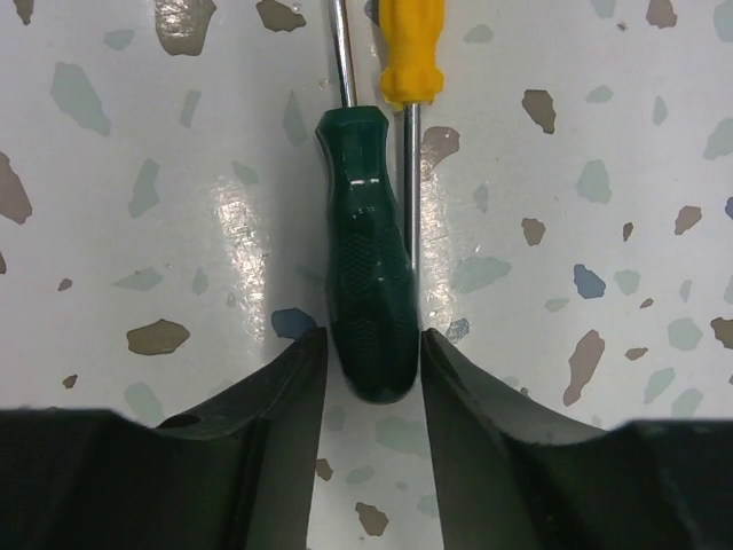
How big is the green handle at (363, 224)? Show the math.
Actual size ≈ 8.4 cm
Opposite edges: (351, 107), (383, 401)
Apparent size = √((383 - 351)² + (401 - 107)²) = 296 px
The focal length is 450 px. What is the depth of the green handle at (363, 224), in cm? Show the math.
Depth = focal length · actual size / apparent size = 450 · 8.4 / 296 = 12.8 cm
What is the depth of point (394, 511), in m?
0.181
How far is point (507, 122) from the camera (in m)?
0.140
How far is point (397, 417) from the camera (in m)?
0.168
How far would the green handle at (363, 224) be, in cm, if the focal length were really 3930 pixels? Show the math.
Depth = focal length · actual size / apparent size = 3930 · 8.4 / 296 = 111.5 cm
